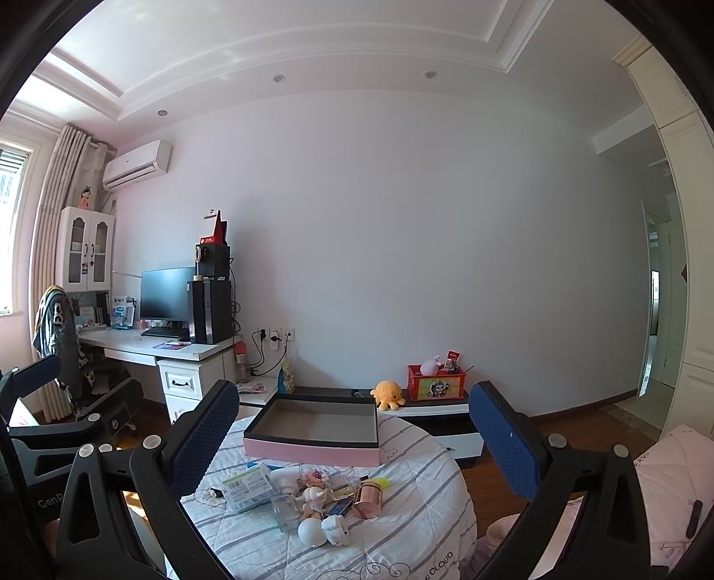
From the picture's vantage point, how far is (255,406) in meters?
1.371

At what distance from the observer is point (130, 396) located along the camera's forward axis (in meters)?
0.106

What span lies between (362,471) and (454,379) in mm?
1204

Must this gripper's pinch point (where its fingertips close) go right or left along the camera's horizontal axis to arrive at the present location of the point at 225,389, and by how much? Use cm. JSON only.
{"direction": "left", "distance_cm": 5.5}

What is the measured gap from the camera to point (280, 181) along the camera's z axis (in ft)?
5.648

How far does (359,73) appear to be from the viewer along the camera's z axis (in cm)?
146.0

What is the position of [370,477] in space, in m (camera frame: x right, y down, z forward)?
(0.036, 0.325, 0.449)

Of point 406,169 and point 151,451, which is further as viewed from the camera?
point 406,169

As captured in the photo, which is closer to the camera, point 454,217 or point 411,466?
point 411,466

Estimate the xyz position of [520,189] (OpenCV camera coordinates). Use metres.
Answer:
(1.282, -0.885, 1.670)

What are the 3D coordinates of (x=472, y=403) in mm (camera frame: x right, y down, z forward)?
(55, 44, 110)

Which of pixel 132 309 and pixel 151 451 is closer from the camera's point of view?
pixel 151 451

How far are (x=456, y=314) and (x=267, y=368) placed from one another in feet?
4.273

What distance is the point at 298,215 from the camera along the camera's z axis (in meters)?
1.726

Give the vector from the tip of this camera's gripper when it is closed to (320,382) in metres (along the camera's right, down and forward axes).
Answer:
(-0.205, 0.466, 1.630)

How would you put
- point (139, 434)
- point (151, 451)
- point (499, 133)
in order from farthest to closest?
1. point (499, 133)
2. point (139, 434)
3. point (151, 451)

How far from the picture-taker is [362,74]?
1477 millimetres

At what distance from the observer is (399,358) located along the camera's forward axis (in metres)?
1.739

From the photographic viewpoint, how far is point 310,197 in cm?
172.0

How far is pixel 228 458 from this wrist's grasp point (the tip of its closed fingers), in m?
0.516

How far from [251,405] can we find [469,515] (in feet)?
4.250

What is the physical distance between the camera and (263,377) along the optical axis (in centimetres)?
173.0

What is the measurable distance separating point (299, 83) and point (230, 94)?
0.564m

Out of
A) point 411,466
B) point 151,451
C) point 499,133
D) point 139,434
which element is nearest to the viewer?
point 151,451

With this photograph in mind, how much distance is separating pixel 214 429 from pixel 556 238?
2.363m

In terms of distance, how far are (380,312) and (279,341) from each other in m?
0.681

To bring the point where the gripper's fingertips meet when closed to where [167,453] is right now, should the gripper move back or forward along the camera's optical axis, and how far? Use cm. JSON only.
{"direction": "back", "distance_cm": 6.6}
